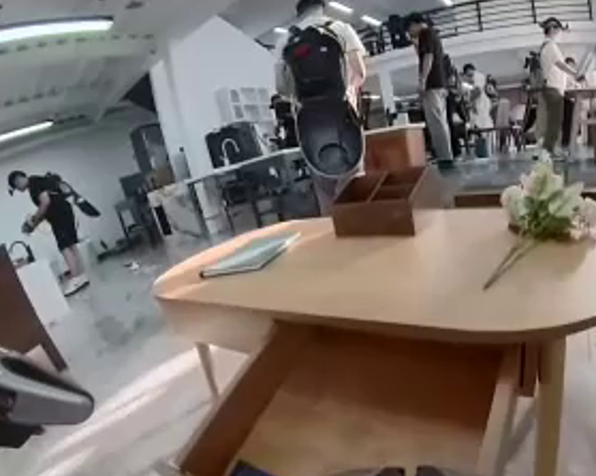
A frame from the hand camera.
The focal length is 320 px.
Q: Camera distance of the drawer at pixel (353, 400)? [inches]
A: The drawer at pixel (353, 400) sits about 14.6 in away.
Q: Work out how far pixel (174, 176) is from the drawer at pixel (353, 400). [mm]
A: 4908 mm or so.
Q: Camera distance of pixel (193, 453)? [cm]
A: The camera is 34.6 cm from pixel (193, 453).
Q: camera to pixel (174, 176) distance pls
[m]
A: About 4.797 m from the camera.
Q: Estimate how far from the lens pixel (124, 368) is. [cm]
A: Somewhere near 144.9 cm.
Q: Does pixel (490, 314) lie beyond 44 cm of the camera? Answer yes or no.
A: no
